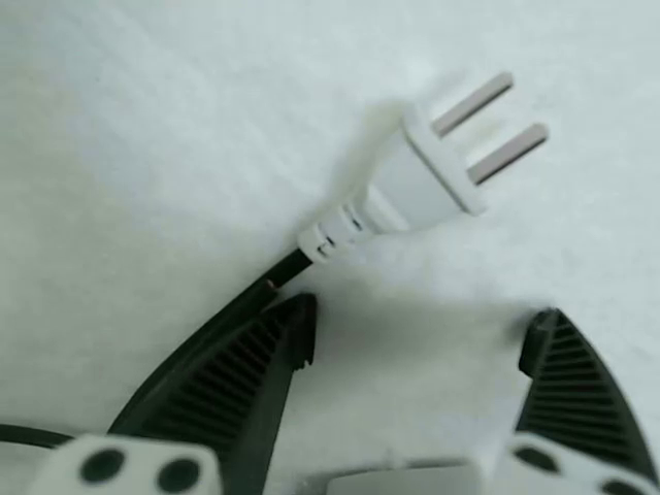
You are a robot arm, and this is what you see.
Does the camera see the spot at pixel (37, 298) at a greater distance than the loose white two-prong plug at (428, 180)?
Yes
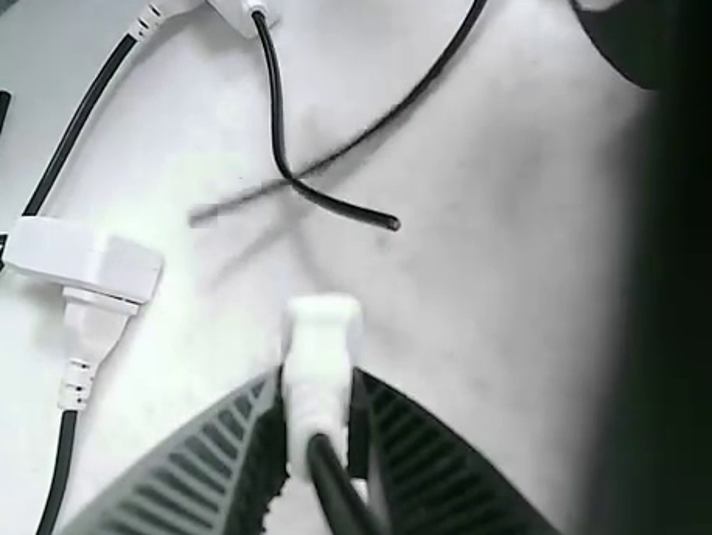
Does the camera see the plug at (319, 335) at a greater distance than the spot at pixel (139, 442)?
No
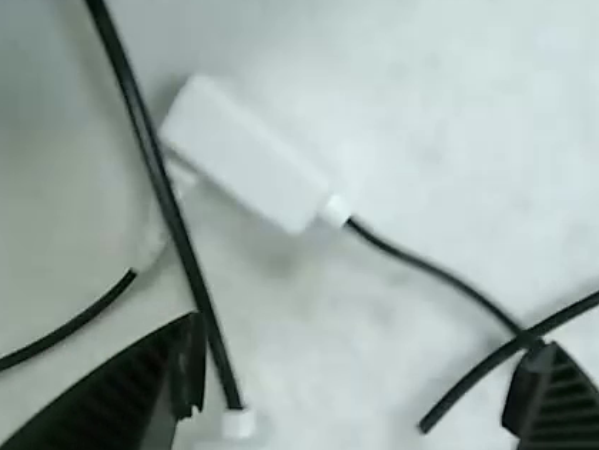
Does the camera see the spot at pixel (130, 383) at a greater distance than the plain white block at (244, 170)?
No
